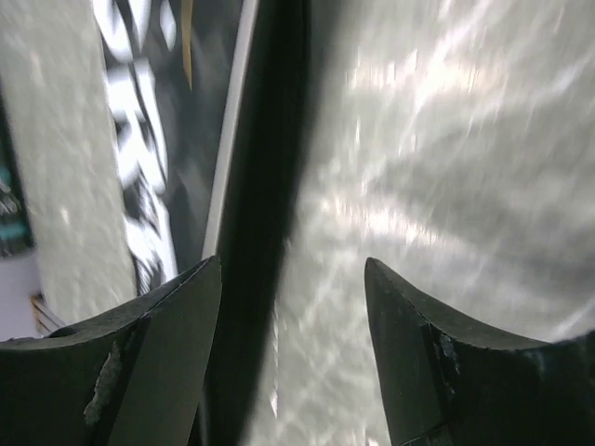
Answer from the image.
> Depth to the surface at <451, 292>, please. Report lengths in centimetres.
18.2
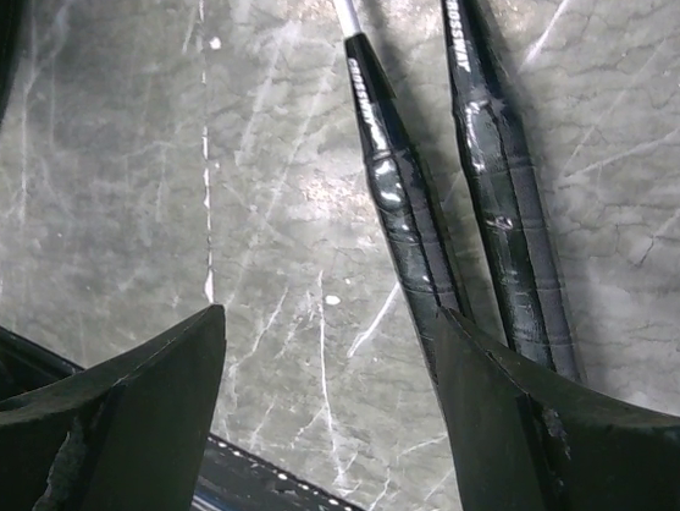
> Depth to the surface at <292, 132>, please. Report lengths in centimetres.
23.4
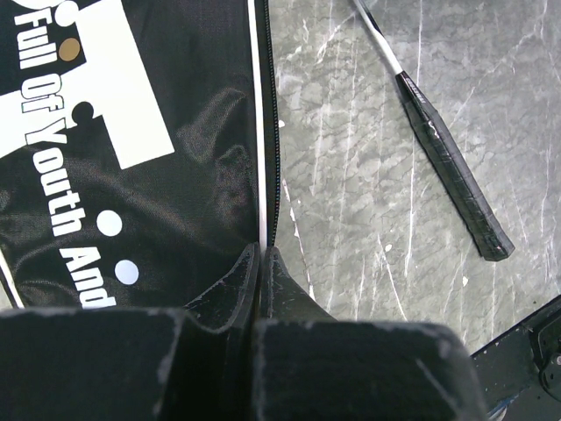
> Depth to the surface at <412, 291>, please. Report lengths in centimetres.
31.1
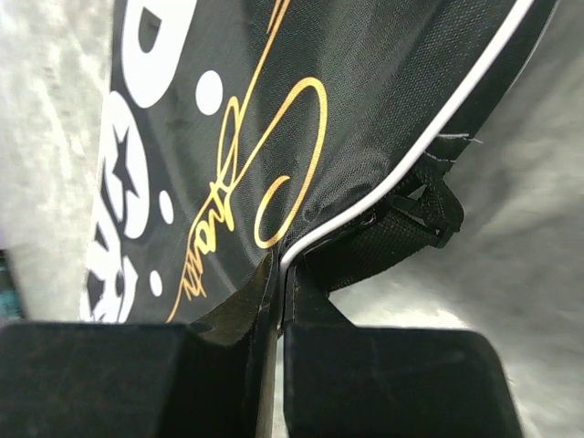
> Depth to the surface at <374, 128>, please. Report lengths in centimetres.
11.7
